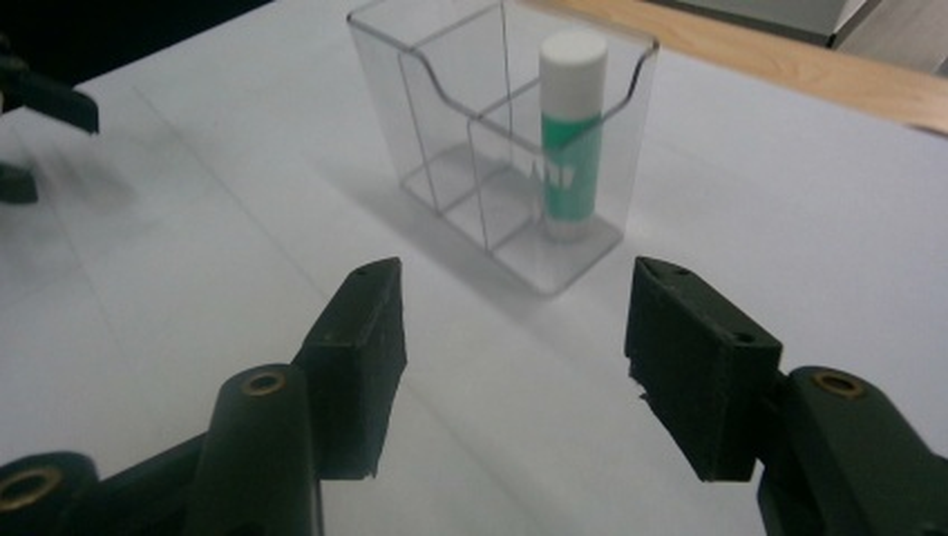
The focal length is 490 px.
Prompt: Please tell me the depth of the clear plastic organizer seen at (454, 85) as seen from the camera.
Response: approx. 22.9 cm

